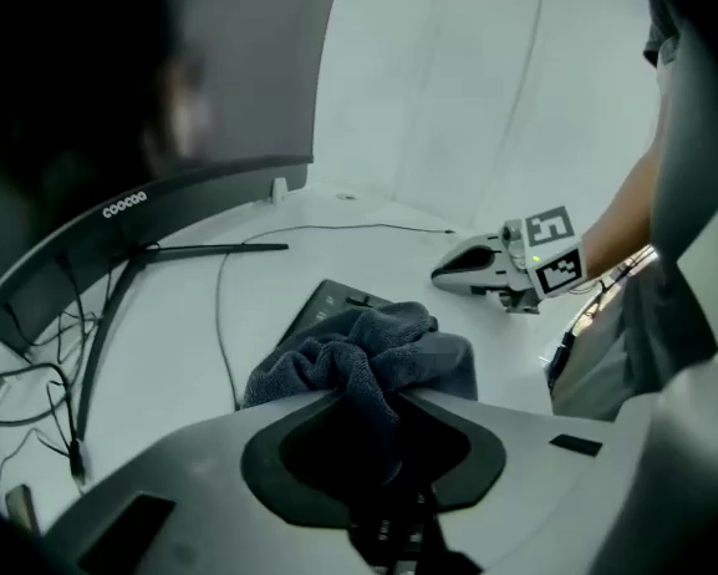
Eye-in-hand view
Distance from the point at (457, 317) to the keyboard seen at (327, 305), in centimeters? -> 16.6 centimeters.
Distance from the point at (518, 309) to the point at (419, 370), in centimeters? -> 23.7 centimeters.
Distance from the point at (386, 377) to the point at (483, 265), in centimeters? -> 23.9 centimeters.
Distance from the point at (264, 255) to the point at (274, 131), in centimeters? -> 18.6 centimeters.
Tell which is farther away: the keyboard seen at (327, 305) or the point at (386, 377). -> The keyboard seen at (327, 305).
the camera and the point at (274, 131) less than 10 centimeters apart? -> No.
what depth is the point at (264, 255) at
(Unit: centimeters) -> 25.3 centimeters.
